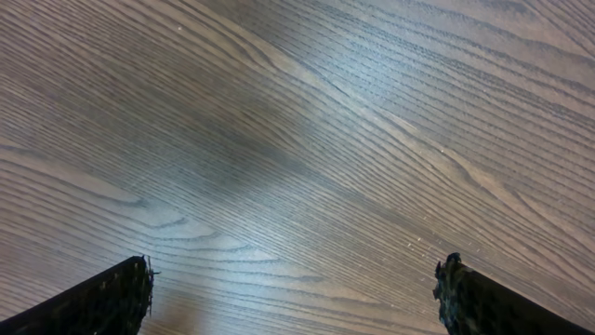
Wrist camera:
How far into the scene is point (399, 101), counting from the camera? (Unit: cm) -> 24.6
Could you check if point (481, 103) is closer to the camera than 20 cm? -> No.
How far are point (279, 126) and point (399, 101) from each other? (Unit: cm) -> 10.0
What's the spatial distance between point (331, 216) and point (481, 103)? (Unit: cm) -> 15.9
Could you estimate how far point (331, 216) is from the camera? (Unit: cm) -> 27.4
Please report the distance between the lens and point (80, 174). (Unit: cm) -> 24.5
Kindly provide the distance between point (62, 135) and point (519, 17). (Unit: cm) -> 36.8
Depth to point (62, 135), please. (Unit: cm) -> 23.5
